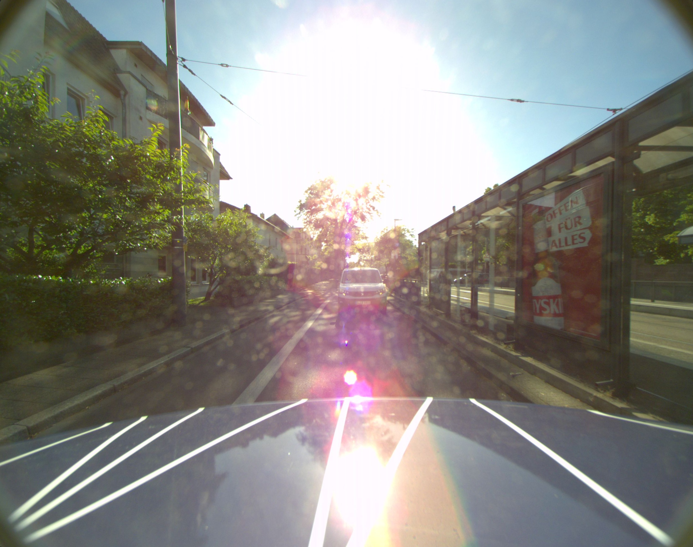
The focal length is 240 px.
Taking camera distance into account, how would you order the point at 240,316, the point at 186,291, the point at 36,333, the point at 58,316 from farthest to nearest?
the point at 240,316 → the point at 186,291 → the point at 58,316 → the point at 36,333

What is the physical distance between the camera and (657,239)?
88.8ft

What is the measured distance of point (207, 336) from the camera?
6207 millimetres

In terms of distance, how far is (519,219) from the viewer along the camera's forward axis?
3543mm

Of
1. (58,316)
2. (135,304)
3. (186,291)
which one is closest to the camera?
(58,316)

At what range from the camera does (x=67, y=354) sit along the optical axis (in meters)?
4.11

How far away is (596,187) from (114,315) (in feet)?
25.4

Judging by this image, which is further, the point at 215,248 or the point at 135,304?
the point at 215,248

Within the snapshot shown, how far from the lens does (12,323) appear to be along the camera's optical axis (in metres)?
3.37

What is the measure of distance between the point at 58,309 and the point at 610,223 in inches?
291

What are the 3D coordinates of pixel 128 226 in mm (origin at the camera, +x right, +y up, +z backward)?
(-5304, 1192, -5882)

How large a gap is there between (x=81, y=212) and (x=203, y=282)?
12.0 meters

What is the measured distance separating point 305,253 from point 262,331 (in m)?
47.0

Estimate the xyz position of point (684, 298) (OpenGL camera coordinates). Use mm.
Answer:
(14015, -932, -10133)

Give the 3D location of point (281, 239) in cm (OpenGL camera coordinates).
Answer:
(-938, 524, -3440)

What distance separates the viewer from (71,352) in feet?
13.7

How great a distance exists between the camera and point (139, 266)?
10.4m

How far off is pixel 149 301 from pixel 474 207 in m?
7.47

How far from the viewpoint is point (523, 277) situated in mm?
3506

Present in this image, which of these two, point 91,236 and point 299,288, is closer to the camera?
point 91,236

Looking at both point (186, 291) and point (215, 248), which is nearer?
point (186, 291)

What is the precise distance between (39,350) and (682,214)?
46483mm

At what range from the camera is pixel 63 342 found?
3.91m
